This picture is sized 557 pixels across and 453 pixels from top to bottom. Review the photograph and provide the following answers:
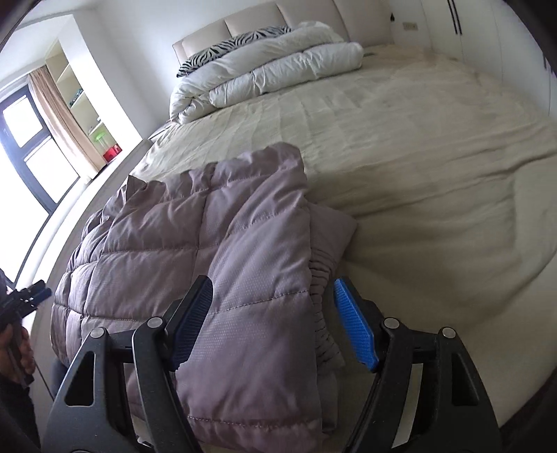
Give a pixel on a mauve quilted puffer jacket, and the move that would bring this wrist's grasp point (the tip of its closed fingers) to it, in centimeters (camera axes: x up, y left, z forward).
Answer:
[209,251], offset (1.5, 5.5, 4.9)

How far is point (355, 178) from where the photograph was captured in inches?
10.86

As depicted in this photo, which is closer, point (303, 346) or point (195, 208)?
point (303, 346)

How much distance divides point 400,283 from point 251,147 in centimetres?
40.5

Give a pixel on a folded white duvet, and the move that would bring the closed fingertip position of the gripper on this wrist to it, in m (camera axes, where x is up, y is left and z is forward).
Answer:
(265, 73), offset (0.680, 0.033, 0.615)

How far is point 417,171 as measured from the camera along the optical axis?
0.238 m

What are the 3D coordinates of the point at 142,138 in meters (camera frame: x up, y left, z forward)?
(0.827, 1.218, 1.632)

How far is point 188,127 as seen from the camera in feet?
2.761

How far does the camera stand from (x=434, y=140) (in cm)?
25.9

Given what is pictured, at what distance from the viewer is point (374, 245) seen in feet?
0.666

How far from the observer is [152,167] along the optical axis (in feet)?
2.161

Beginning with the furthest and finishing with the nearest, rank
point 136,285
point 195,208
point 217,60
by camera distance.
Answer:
point 217,60
point 195,208
point 136,285

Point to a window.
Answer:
[24,139]

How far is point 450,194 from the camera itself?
0.194m

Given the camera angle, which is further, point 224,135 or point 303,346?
point 224,135

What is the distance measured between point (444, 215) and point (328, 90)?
1.879ft

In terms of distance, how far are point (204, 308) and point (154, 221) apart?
0.143 m

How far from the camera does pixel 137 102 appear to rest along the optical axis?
1.552 meters

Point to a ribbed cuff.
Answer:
(317, 280)

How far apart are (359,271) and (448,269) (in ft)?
0.304

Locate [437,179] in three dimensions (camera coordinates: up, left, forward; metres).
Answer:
(0.061, -0.214, 0.216)

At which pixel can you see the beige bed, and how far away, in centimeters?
(418, 157), 25.3 centimeters
